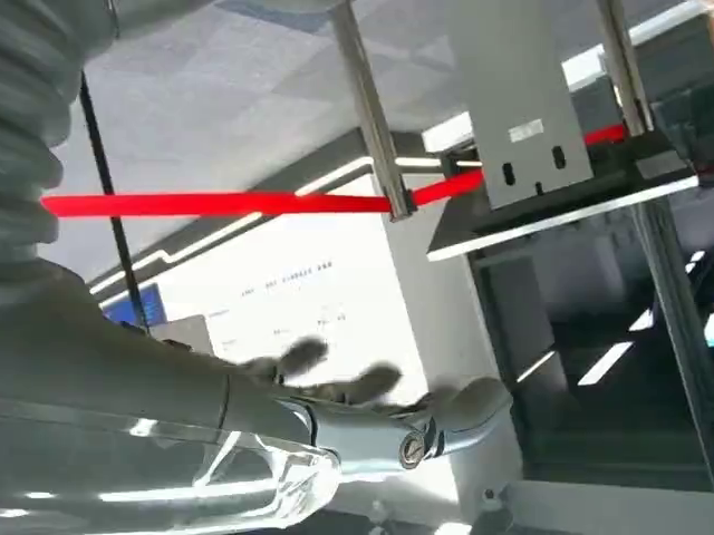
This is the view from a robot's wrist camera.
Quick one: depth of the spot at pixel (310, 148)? 11 feet
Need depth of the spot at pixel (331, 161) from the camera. 11 feet
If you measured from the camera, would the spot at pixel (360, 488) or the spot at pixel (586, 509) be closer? the spot at pixel (586, 509)
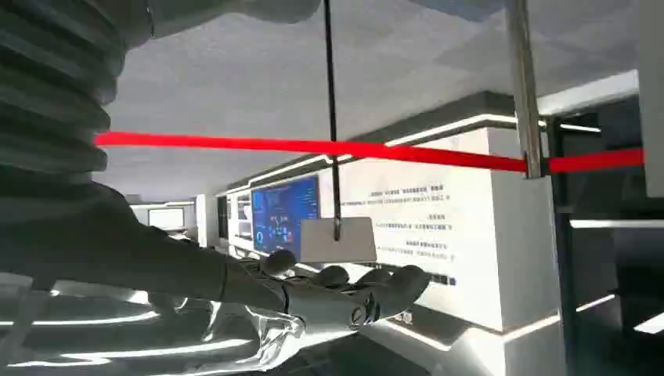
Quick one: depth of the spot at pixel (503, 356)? 10 feet
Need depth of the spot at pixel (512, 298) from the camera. 10 feet
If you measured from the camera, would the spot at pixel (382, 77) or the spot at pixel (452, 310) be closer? the spot at pixel (382, 77)
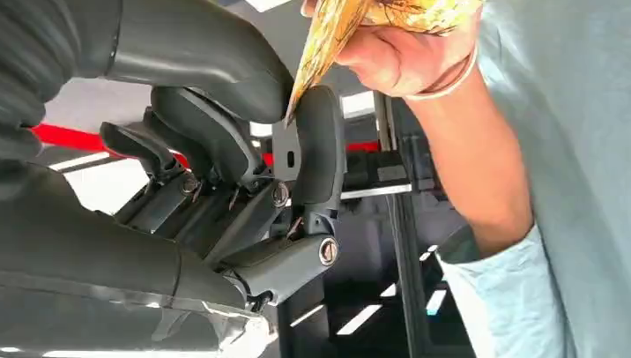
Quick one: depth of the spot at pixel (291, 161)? 4 feet
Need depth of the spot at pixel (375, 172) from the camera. 4 feet
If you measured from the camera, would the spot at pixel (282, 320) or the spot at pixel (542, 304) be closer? the spot at pixel (542, 304)
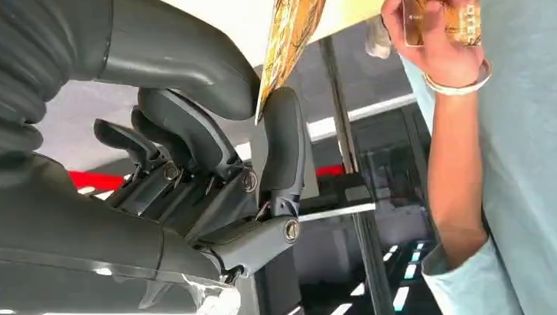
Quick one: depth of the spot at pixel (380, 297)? 11 feet
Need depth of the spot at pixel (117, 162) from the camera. 12 feet
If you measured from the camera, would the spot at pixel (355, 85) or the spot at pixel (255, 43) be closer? the spot at pixel (255, 43)
